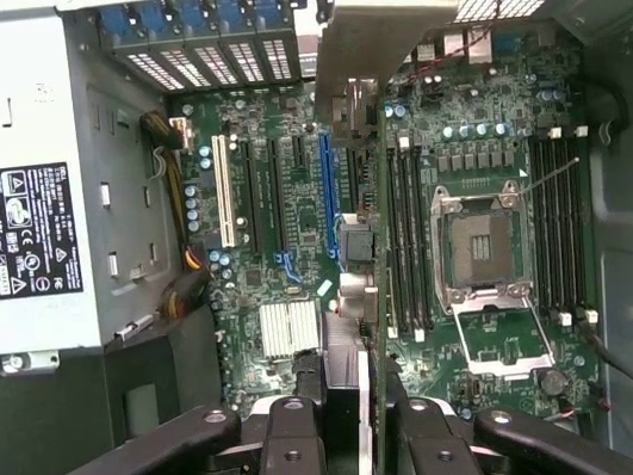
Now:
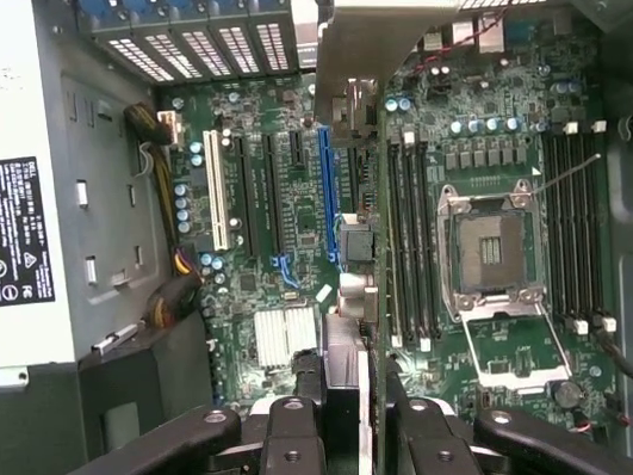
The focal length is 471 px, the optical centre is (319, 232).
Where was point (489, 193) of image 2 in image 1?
[479, 194]
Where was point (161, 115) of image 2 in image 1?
[173, 121]
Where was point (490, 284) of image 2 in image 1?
[480, 279]
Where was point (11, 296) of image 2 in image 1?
[43, 287]
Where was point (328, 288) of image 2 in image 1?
[328, 283]
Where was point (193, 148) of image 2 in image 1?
[202, 152]
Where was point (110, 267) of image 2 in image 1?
[129, 262]
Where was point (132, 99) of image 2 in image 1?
[147, 107]
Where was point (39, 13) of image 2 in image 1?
[70, 34]
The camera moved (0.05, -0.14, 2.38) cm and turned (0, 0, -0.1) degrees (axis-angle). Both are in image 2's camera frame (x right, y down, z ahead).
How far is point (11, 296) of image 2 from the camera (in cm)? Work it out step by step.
Same point in image 1: (43, 287)
Lens distortion: small
Without the rotation = (43, 287) rotated by (0, 0, 0.1) degrees = (43, 287)
Disparity in x = 43 − 11 = 32 px
Pixels from centre = 43 − 319 = -276 px
Depth = (focal length × move right − pixels from centre × move ahead) ÷ disparity = (471 × 0.05 − (-276) × 2.38) ÷ 32 = (23.55 − (-656.88)) ÷ 32 = 680.43 ÷ 32 = 21.3 cm
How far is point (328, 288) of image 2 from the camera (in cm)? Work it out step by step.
Same point in image 1: (328, 283)
Lens distortion: small
Without the rotation = (328, 283) rotated by (0, 0, 0.1) degrees = (328, 283)
Disparity in y = 283 − 288 = -5 px, too small to triangulate
Depth by eye ≈ 35.0 cm
